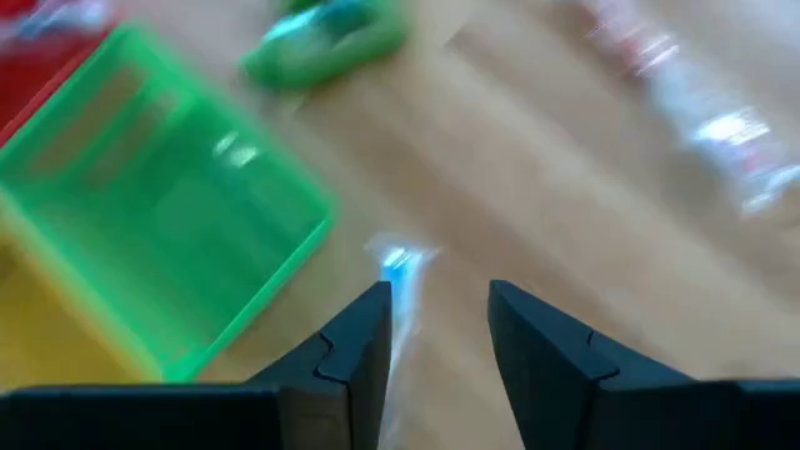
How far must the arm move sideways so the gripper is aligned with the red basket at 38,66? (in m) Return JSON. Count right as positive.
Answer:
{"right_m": -0.203}
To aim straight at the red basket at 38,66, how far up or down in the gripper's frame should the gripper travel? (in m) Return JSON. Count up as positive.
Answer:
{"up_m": 0.059}
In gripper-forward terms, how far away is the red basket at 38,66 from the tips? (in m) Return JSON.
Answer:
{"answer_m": 0.127}
